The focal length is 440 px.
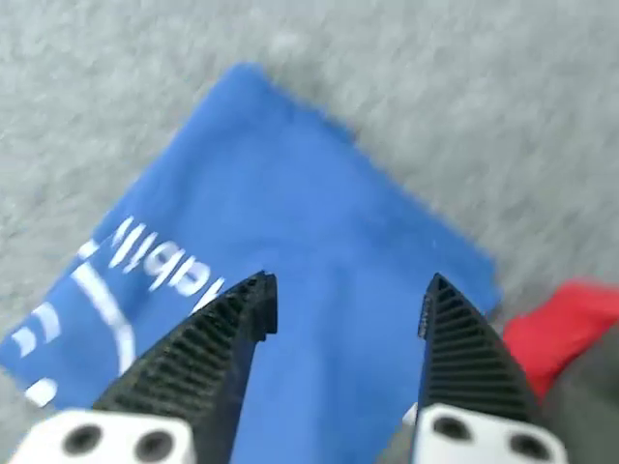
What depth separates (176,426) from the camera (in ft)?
0.242

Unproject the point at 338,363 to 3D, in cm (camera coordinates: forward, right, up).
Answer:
(21.8, 1.7, -6.9)

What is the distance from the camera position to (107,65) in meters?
0.215

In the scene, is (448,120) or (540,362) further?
(448,120)

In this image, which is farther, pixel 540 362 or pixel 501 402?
pixel 540 362

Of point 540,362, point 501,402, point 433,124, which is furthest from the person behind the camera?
point 433,124

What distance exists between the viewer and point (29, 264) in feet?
0.694

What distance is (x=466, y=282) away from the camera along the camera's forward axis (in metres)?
0.222

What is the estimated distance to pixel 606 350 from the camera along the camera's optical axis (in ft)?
0.620

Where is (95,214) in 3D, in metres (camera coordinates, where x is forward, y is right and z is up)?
(0.214, -0.101, 0.006)

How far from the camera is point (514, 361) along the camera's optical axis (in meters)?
0.093

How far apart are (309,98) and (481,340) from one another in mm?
156

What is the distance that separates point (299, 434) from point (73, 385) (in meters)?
0.112

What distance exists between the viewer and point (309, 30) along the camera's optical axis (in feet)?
0.728

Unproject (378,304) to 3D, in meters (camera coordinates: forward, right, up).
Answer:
(0.220, 0.037, -0.040)

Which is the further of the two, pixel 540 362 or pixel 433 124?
pixel 433 124

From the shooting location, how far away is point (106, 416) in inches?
2.97

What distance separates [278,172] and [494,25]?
0.136 m

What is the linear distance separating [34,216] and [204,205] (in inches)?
3.19

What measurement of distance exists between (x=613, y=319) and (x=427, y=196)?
0.098m

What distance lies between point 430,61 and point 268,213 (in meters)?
0.114

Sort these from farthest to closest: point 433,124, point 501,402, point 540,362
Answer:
point 433,124 > point 540,362 > point 501,402

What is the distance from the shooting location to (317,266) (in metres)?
0.219
